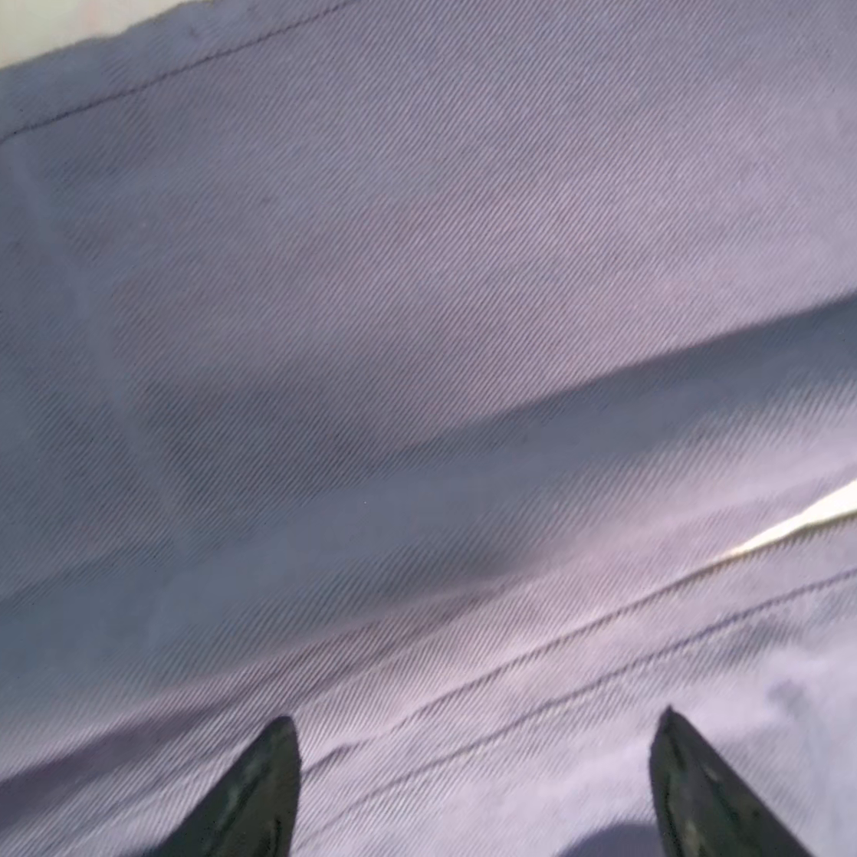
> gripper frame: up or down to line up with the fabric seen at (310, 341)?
up
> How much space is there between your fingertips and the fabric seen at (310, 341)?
approx. 9.6 centimetres
